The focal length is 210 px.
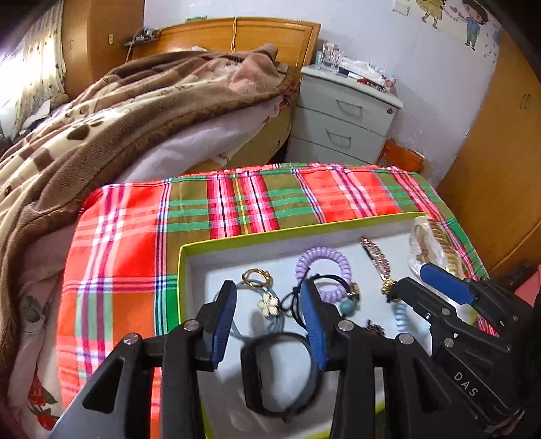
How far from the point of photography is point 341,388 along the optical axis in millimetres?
48

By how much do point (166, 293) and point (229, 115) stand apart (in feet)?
1.366

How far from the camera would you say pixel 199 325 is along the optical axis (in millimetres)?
77

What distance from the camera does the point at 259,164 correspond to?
67.4cm

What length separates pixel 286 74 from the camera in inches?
24.21

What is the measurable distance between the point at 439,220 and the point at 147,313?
394 mm

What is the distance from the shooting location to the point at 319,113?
68.8 centimetres

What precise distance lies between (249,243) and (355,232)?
4.12 inches

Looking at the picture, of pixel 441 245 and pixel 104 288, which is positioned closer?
pixel 104 288

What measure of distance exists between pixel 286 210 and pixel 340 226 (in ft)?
0.197

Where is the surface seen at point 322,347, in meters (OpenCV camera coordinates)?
(0.021, 0.045, 0.070)

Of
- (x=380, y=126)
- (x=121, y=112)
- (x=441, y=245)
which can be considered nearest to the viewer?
(x=441, y=245)

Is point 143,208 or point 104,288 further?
point 143,208

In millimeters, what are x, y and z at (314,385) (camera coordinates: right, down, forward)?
(30, 97, 103)

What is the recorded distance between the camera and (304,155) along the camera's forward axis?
84.4 centimetres

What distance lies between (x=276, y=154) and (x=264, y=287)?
0.744 m

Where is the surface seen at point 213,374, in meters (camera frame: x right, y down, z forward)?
(-0.038, 0.099, 0.116)

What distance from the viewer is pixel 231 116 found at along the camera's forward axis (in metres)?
0.422

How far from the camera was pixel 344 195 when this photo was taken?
0.239 metres

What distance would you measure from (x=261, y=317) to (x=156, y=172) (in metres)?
0.304

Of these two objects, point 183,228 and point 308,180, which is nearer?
point 183,228

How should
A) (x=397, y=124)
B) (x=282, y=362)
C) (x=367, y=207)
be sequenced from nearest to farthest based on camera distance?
(x=282, y=362) < (x=367, y=207) < (x=397, y=124)

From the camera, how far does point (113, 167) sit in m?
0.263
